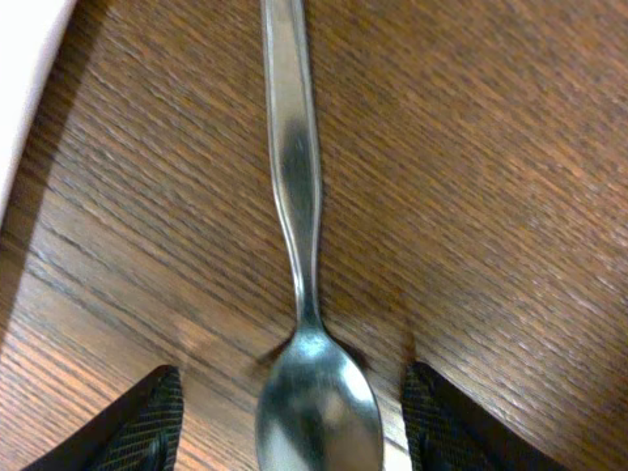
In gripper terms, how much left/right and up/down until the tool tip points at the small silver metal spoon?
0.6 cm right and 0.6 cm down
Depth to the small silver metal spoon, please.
9.4 cm
